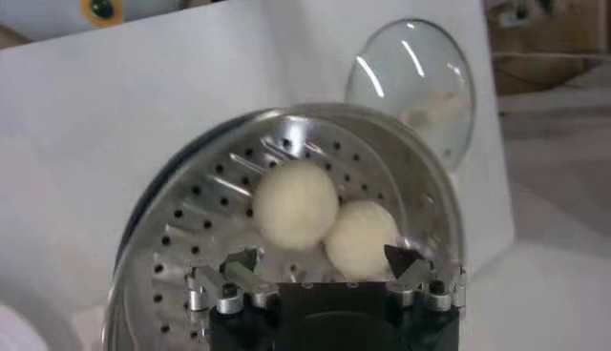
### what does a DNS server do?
It translates domain names into IP addresses.

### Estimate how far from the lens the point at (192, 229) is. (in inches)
10.0

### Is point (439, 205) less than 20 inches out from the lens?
yes

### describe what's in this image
A gripper is positioned over a metal steamer holding two round white buns, with a clear lid lying nearby on a white table.

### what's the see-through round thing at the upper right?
It looks like a glass pot lid.

